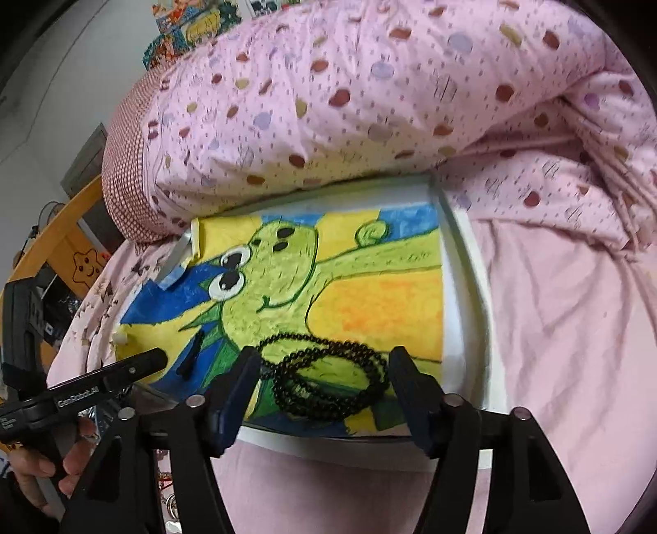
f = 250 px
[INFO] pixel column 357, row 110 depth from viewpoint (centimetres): 16.0
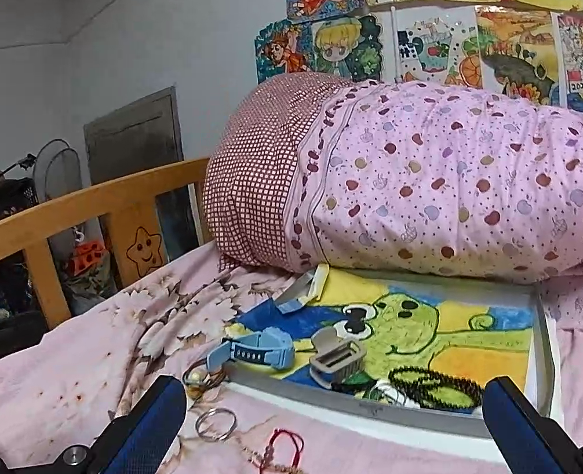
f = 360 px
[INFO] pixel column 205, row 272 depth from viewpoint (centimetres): 65.8
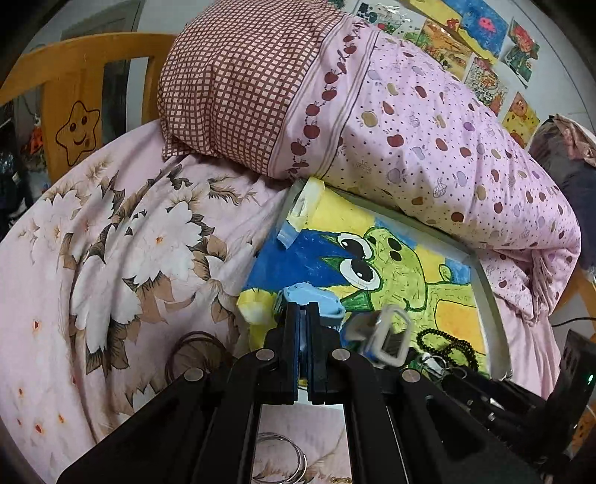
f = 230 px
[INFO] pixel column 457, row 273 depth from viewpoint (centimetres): 32.1
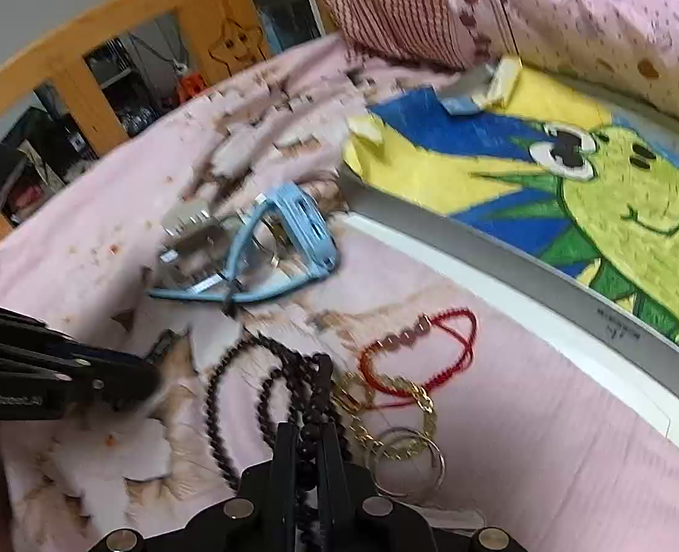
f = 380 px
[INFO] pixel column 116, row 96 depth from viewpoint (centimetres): 149.7
